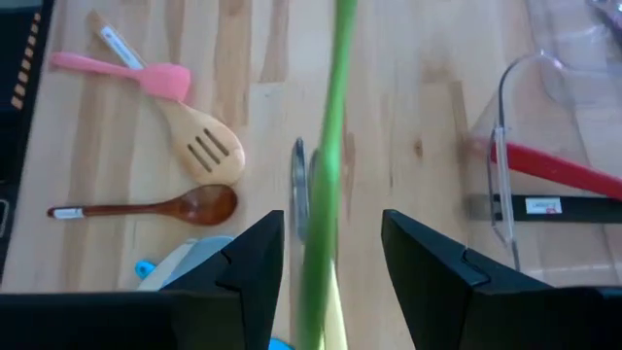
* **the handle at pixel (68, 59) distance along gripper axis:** 31.4 cm
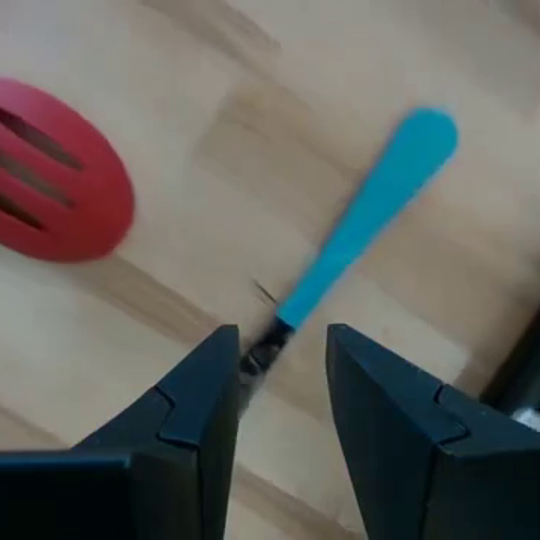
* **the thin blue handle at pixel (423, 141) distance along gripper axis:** 9.6 cm
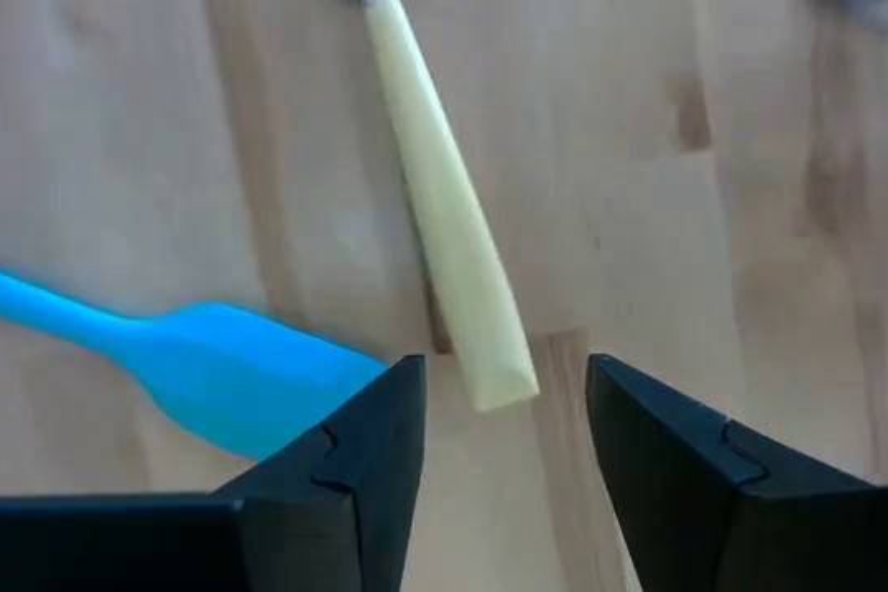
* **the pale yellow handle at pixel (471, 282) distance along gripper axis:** 3.9 cm
